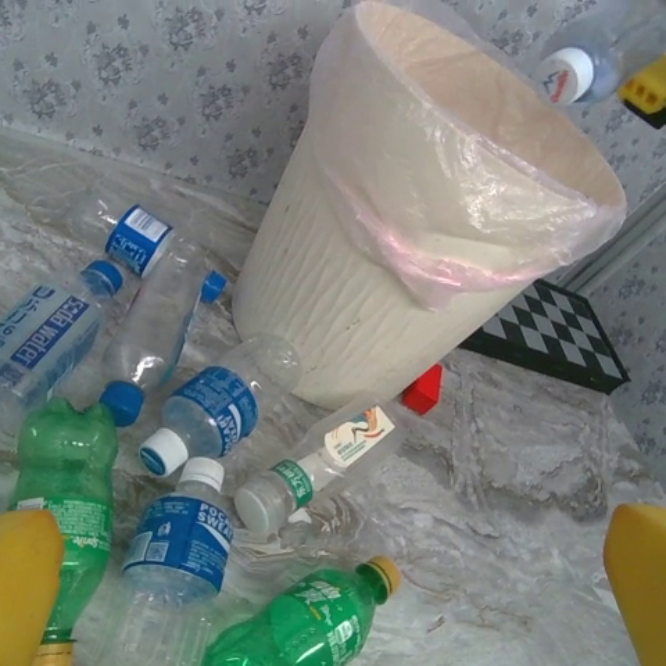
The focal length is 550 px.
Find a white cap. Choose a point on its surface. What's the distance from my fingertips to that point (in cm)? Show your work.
Where the fingertips would meet: pixel (330, 538), depth ≈ 9.3 cm
White cap: pixel (564, 75), depth ≈ 36.0 cm
Forward = object depth - fingertip depth = 36.0 - 9.3 = 26.7 cm
Right of the fingertips ≈ 16.0 cm
Down from the fingertips ≈ -20.8 cm
Straight-line distance = √(forward² + right² + down²) = √(26.7² + 16.0² + (-20.8)²) = 37.4 cm
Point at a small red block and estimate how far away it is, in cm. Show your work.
Pixel: (422, 396)
Edge pixels: (408, 407), (442, 378)
Apparent span = √((442 - 408)² + (407 - 378)²) = 45 px
True span ≈ 5.2 cm
Depth = focal length · true span / apparent span = 550 · 5.2 / 45 = 63.6 cm
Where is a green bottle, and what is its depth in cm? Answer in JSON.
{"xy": [318, 623], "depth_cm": 34.4}
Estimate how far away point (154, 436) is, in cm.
39.3
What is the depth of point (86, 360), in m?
0.452
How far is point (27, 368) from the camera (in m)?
0.363
